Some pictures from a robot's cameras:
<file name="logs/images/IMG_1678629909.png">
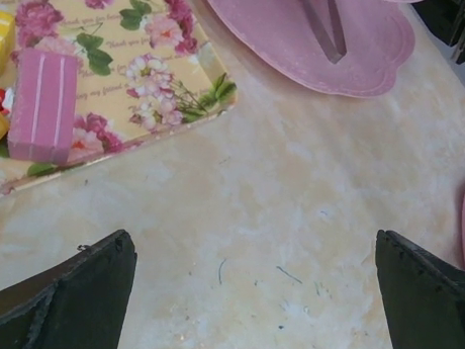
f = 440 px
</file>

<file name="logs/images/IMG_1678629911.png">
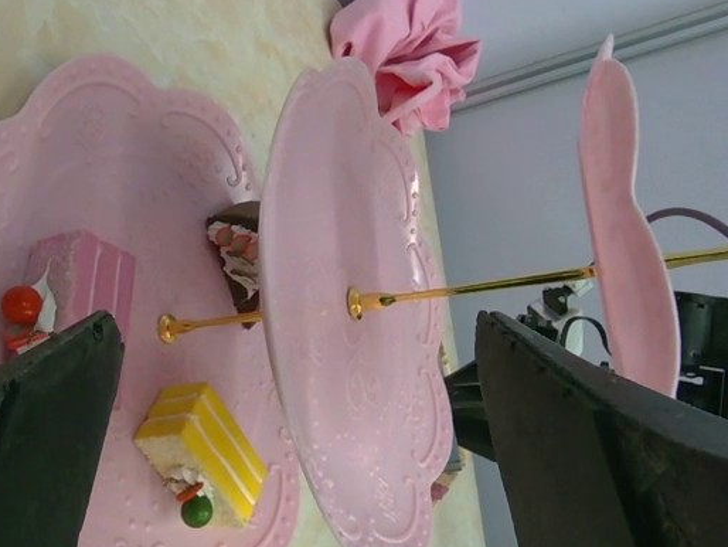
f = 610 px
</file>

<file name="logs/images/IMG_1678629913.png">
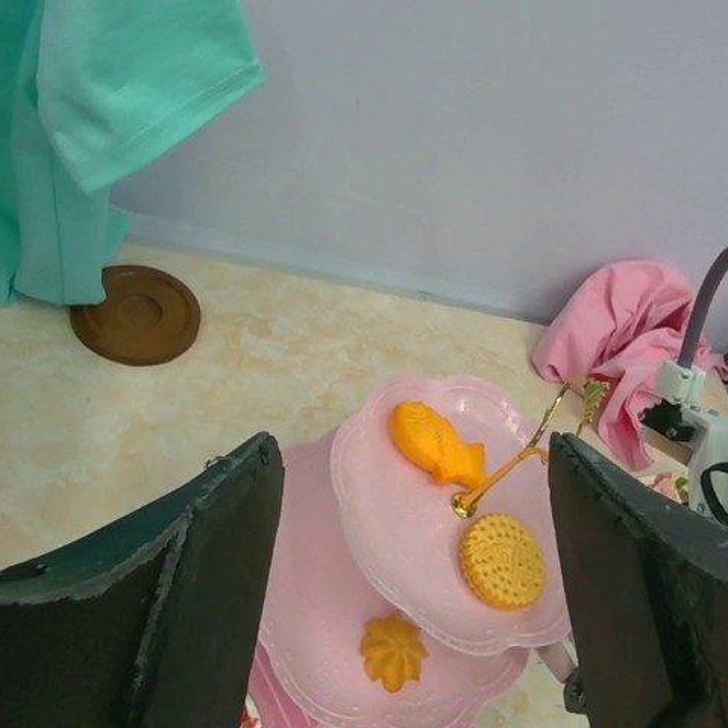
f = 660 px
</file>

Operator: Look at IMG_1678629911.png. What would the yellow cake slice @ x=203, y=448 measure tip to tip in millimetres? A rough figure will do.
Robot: 73 millimetres
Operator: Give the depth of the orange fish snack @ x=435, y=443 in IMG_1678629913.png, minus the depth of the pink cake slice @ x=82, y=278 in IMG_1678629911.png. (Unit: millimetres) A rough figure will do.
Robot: 113 millimetres
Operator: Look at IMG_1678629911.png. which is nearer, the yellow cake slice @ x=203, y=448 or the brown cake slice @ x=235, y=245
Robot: the yellow cake slice
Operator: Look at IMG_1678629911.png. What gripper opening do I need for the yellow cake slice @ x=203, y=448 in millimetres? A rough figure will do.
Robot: 41 millimetres
